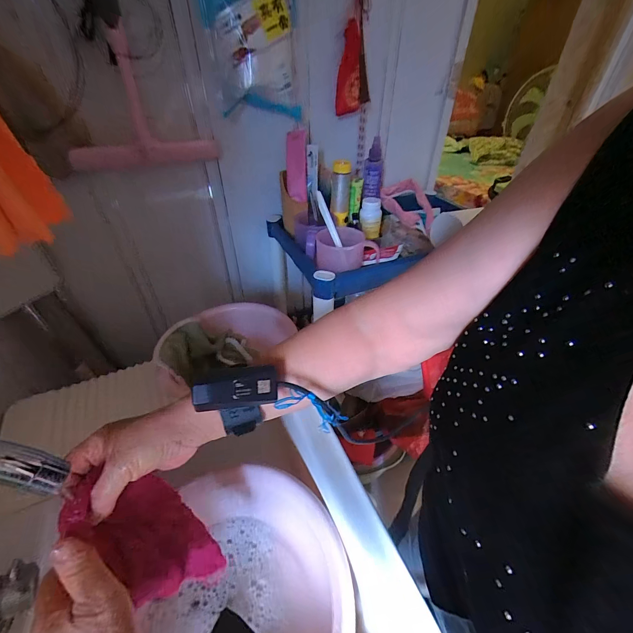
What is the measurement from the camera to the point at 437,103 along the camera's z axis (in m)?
0.788

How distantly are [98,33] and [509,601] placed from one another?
73.3 centimetres

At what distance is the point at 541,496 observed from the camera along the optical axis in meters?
0.176

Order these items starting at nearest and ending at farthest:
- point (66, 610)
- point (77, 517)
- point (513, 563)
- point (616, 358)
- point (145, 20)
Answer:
point (616, 358) < point (513, 563) < point (66, 610) < point (77, 517) < point (145, 20)

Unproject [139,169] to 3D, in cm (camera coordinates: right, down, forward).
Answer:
(-32.1, -26.7, 56.6)

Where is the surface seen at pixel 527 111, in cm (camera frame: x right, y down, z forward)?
(115.4, -112.0, 171.1)

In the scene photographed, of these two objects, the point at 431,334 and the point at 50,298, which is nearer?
the point at 431,334

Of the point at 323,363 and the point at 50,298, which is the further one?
the point at 50,298

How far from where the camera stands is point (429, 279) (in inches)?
10.49

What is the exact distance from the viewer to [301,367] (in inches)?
12.01

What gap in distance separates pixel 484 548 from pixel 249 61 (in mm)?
725

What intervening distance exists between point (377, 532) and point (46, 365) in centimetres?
67.1

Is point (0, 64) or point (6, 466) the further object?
point (0, 64)

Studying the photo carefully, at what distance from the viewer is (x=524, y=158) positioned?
4.591ft

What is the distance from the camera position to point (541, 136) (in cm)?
133.8

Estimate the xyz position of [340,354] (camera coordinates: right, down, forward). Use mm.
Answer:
(24, 38, 310)

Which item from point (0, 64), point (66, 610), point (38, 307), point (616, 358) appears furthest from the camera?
point (38, 307)

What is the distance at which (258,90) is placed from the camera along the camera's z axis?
0.563 meters

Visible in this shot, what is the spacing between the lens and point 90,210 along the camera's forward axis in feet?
2.013

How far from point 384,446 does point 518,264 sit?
932mm

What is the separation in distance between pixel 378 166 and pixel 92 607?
31.58 inches

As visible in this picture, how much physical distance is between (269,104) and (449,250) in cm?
51.4

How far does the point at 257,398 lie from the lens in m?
0.265
